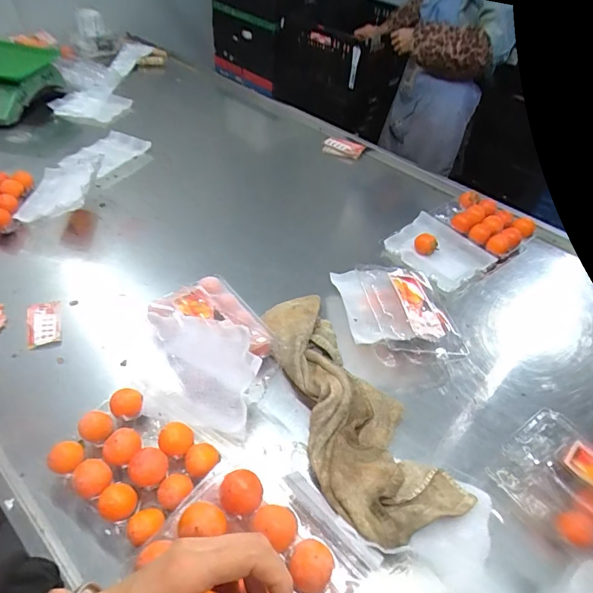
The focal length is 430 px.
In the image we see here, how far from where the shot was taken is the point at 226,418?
58.5 centimetres

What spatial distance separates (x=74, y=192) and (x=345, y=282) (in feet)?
1.920

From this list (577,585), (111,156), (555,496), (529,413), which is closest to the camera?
(577,585)

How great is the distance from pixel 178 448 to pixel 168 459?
0.054ft

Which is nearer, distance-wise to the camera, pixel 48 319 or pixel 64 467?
pixel 64 467

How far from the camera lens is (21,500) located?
53.1 cm

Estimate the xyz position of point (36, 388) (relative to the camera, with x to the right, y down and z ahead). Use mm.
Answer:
(-389, 137, 645)

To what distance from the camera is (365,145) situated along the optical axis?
1.209 metres

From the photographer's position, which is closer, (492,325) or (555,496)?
(555,496)

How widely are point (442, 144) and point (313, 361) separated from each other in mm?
1207

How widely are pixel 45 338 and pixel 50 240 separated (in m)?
0.263

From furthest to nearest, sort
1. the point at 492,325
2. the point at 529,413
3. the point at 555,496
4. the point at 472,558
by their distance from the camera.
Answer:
the point at 492,325
the point at 529,413
the point at 555,496
the point at 472,558

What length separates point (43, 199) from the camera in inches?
35.10

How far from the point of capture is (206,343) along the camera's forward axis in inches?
23.71

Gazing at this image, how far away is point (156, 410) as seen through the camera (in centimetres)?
60.6

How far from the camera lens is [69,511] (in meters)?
0.544

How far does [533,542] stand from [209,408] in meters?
0.480

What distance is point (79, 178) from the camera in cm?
90.6

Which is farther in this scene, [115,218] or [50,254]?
[115,218]

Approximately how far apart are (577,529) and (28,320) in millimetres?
872

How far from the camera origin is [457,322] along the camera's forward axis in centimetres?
78.4

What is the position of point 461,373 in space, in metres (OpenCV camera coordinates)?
(0.266, 0.125, 0.697)

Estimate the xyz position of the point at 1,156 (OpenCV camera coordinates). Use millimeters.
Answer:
(-854, -404, 1246)
